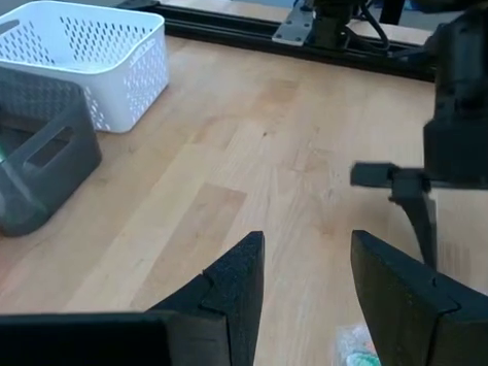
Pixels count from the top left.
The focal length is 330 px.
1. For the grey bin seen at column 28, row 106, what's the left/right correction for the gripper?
Left by 28.6 centimeters
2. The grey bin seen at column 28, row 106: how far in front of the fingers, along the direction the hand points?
~27.8 centimeters
